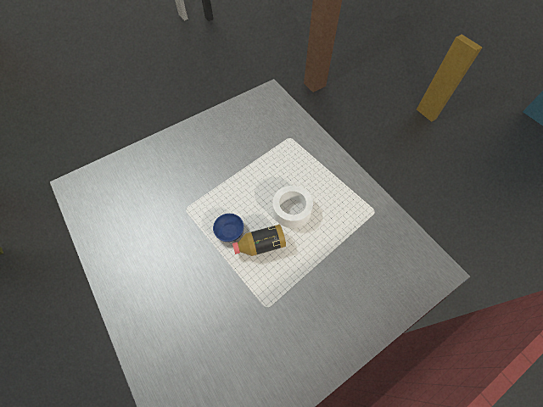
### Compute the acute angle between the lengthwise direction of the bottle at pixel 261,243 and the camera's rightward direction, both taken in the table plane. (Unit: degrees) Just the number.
17

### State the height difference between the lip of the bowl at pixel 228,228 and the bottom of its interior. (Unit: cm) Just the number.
2.7

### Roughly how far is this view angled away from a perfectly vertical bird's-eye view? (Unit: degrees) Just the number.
29

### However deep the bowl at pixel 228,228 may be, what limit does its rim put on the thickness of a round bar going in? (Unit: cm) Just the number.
8.0

